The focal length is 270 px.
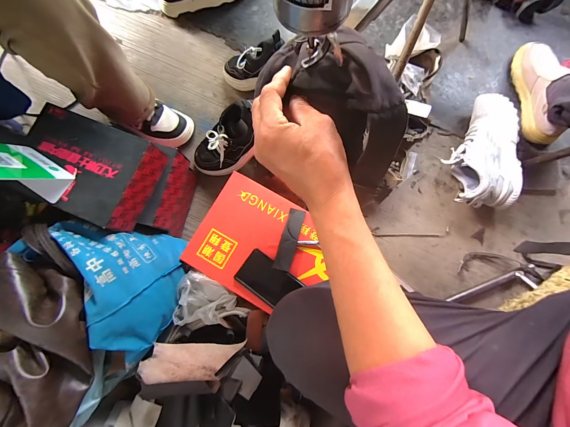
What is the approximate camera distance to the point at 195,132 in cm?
74.0

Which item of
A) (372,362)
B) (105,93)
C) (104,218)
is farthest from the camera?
(105,93)

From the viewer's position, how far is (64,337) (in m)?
0.39

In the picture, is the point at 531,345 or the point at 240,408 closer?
the point at 531,345

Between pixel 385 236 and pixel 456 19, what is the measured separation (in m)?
0.66

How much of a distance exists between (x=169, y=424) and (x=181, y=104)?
72.2cm

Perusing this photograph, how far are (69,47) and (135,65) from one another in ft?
1.36

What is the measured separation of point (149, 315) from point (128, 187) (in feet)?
0.73

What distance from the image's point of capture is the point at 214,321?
52.5 centimetres

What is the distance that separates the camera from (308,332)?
1.024 ft

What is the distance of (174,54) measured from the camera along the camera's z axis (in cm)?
77.0

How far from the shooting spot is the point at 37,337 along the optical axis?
0.36m

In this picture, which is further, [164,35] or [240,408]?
[164,35]

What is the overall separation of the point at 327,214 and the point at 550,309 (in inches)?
12.13

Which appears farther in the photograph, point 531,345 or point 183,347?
point 183,347

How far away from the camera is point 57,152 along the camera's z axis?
47.6 centimetres

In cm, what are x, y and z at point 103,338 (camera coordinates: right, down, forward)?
(-27.1, 18.7, 40.8)

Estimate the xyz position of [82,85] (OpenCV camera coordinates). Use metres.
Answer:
(-0.353, -0.222, 0.477)

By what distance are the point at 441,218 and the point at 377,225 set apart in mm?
158

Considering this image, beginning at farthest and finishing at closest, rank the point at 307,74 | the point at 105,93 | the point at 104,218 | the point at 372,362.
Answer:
the point at 105,93 → the point at 104,218 → the point at 307,74 → the point at 372,362

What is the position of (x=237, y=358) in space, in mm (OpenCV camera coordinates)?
(-88, 269, 507)

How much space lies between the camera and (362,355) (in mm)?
231

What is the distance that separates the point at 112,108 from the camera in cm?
60.7
